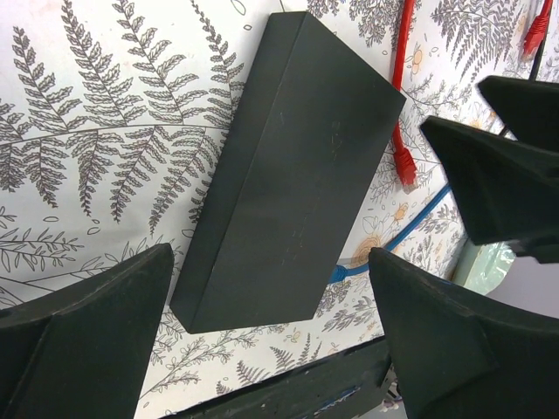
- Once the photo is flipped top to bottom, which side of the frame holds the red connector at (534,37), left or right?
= right
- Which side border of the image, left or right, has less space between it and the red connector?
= right
